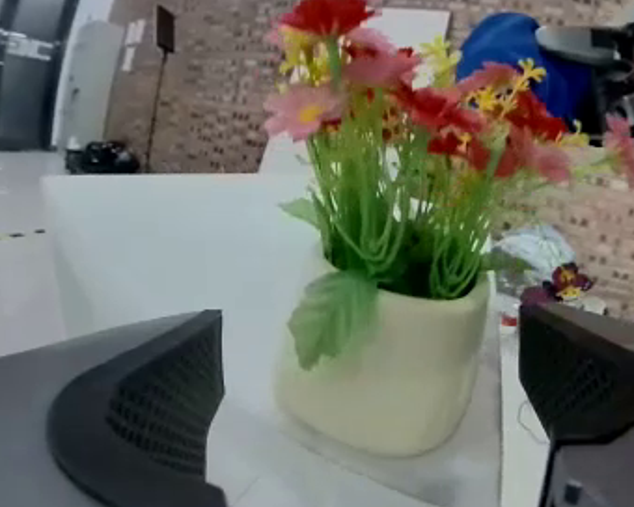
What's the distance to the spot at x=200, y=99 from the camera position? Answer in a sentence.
Seen from the camera, the spot at x=200, y=99 lies at a depth of 218.7 cm.
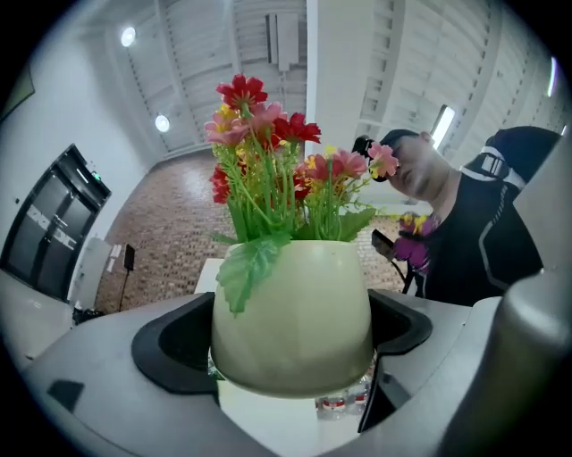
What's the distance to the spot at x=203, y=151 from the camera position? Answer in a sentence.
Seen from the camera, the spot at x=203, y=151 lies at a depth of 361.1 cm.
